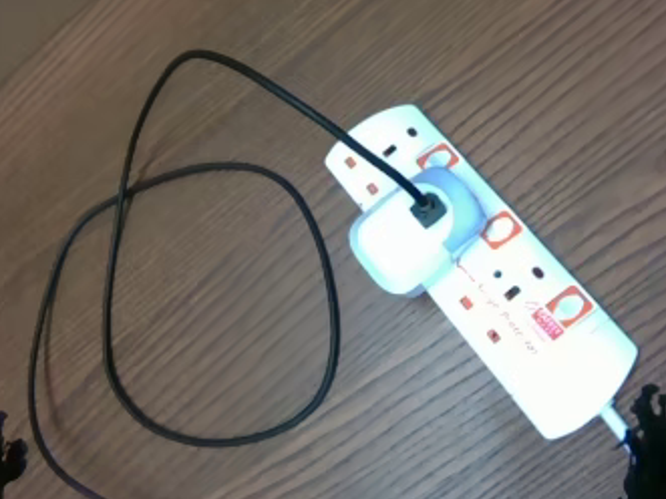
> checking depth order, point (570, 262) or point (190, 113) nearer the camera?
point (570, 262)
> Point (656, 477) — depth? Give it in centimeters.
9 cm
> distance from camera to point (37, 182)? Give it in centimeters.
51 cm
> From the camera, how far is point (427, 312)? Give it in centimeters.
39 cm
